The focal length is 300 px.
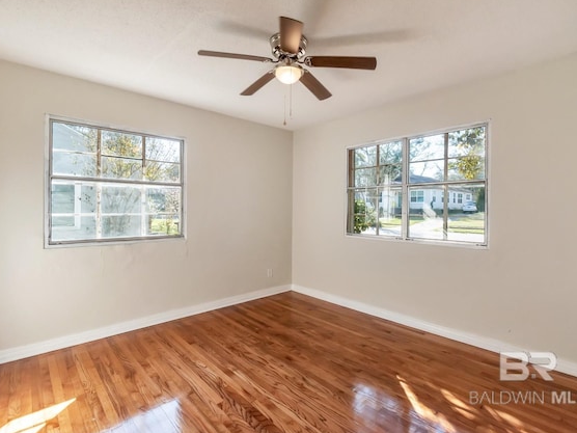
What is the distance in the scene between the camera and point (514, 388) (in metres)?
2.19

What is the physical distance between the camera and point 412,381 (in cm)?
230

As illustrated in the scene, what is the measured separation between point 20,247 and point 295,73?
286 cm

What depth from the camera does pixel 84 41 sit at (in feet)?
7.68

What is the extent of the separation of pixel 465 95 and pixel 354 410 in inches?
120

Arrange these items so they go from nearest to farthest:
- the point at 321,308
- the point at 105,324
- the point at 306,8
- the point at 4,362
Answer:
1. the point at 306,8
2. the point at 4,362
3. the point at 105,324
4. the point at 321,308

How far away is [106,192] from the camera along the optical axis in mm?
3238

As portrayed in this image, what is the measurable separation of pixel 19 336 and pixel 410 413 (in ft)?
11.0

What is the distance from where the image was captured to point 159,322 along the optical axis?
3.55m

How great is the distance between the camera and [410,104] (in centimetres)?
339

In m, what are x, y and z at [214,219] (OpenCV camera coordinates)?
(-0.99, 0.04, 4.02)

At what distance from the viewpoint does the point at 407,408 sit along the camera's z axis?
78.4 inches

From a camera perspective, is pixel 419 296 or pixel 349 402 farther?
pixel 419 296

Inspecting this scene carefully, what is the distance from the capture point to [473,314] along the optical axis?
2.92 m

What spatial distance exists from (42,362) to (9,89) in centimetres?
241

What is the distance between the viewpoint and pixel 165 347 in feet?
9.64

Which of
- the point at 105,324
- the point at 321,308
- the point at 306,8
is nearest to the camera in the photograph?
the point at 306,8

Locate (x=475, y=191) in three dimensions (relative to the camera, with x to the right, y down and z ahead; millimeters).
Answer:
(1909, -254, 2948)

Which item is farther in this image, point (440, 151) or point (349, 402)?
point (440, 151)

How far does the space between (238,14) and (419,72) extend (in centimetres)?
173

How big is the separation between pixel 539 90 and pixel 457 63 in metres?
0.76

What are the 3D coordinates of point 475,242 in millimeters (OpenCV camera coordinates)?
(1910, 264, 2950)

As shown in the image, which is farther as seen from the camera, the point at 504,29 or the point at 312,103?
the point at 312,103
